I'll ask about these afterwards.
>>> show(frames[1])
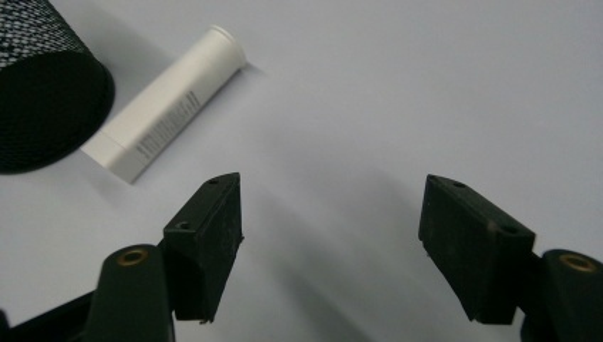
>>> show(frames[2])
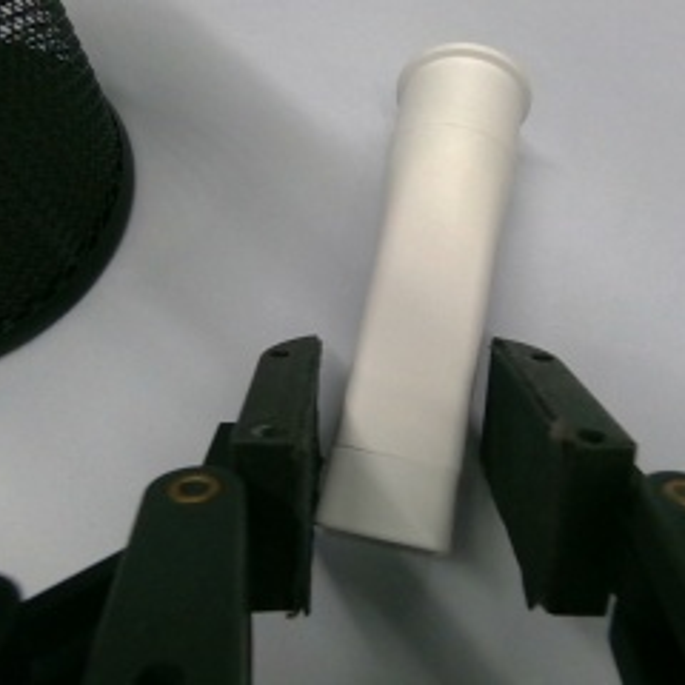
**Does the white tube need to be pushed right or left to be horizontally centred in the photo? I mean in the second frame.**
left

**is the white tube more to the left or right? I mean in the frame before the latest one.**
left

